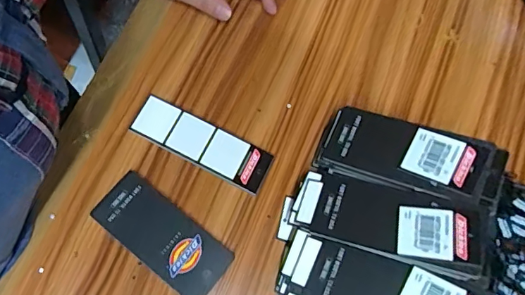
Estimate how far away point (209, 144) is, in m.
0.38
